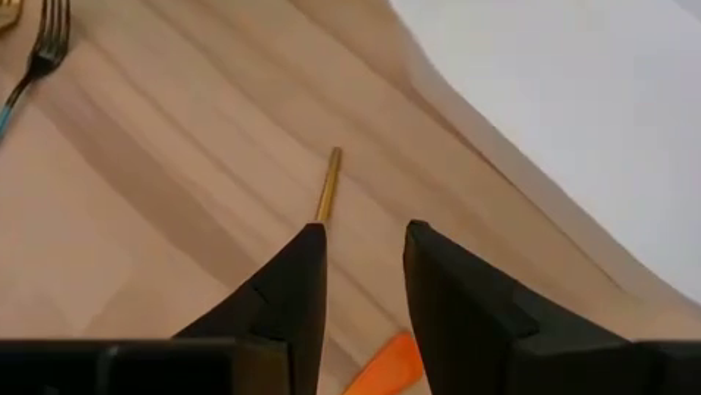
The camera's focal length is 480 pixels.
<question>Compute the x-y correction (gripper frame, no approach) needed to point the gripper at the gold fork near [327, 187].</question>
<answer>left 0.009 meters, down 0.044 meters</answer>
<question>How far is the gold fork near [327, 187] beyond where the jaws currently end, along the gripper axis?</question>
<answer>~0.127 meters</answer>
